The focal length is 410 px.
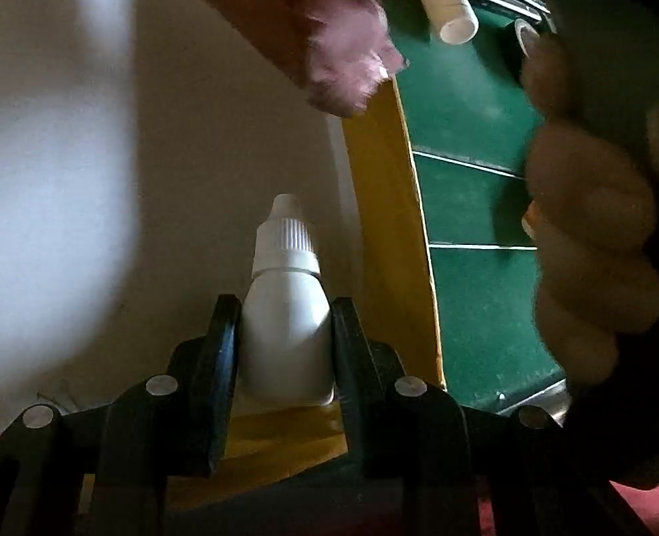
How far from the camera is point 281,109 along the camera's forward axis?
153 millimetres

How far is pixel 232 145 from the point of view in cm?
14.2

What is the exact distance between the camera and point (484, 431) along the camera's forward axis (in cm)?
7.8

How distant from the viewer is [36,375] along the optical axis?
4.01 inches

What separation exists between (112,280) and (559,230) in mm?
122

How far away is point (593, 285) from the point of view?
0.221 feet

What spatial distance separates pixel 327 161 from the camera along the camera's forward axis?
0.162m

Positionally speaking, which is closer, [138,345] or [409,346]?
[138,345]

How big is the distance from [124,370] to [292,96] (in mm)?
121

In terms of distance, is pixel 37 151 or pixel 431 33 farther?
pixel 431 33

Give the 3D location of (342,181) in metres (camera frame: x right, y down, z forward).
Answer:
(0.005, -0.035, 0.164)

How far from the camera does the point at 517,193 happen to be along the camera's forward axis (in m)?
0.257

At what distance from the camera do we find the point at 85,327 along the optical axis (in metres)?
0.112

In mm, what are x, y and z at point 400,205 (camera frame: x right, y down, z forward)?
(26, -22, 145)

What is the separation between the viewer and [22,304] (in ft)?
0.331

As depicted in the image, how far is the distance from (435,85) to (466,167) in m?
0.052

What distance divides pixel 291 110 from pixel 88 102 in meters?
0.079

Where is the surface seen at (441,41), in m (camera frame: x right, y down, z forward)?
(0.077, -0.144, 0.233)

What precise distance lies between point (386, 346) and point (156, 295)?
7.4 cm

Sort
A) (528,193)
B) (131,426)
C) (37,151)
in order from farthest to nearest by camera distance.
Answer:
(528,193) > (37,151) > (131,426)

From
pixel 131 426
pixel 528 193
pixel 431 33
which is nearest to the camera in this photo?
pixel 131 426

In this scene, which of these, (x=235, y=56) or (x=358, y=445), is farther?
(x=235, y=56)

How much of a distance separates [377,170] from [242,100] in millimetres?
58
